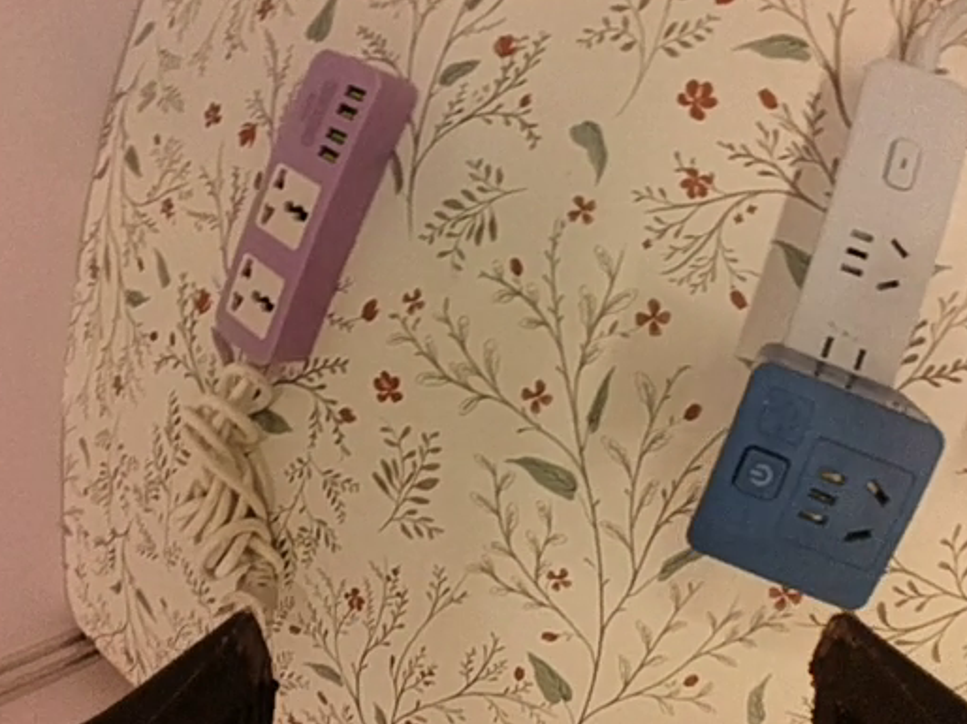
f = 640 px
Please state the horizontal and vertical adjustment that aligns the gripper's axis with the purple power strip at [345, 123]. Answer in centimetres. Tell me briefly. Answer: Go 9.1 cm to the left and 5.8 cm up.
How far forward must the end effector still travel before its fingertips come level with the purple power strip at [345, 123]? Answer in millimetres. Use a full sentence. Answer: Moving straight along its axis, the tool tip reaches the level of the purple power strip at [345, 123] after 229 mm.
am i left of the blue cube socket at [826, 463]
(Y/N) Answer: Y.
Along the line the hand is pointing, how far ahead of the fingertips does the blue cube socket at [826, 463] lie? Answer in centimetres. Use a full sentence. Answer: To be level with the blue cube socket at [826, 463], the gripper must still advance 6.8 cm.
